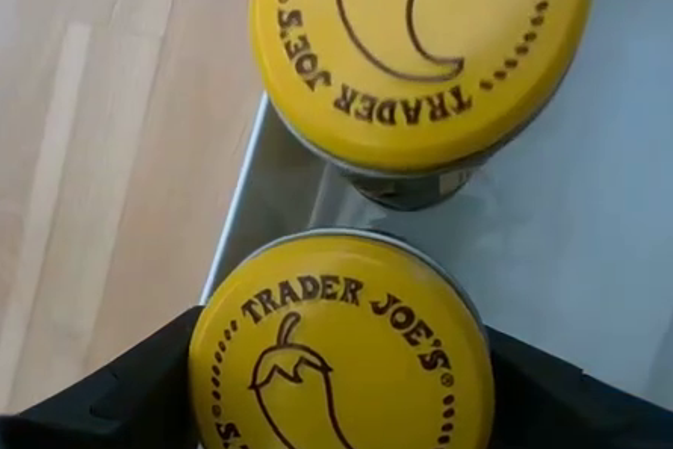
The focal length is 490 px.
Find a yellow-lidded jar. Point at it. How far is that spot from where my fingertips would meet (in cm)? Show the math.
Where the fingertips would meet: at (311, 332), depth ≈ 11.0 cm
Yellow-lidded jar: at (415, 58), depth ≈ 6.8 cm
Ahead = object depth - fingertip depth = 6.8 - 11.0 = -4.2 cm
Right of the fingertips ≈ 1.1 cm
Down from the fingertips ≈ -4.5 cm
Distance = √(ahead² + right² + down²) = √((-4.2)² + 1.1² + (-4.5)²) = 6.3 cm
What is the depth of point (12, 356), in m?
0.220
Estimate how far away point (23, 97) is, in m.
0.216
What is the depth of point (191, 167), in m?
0.198
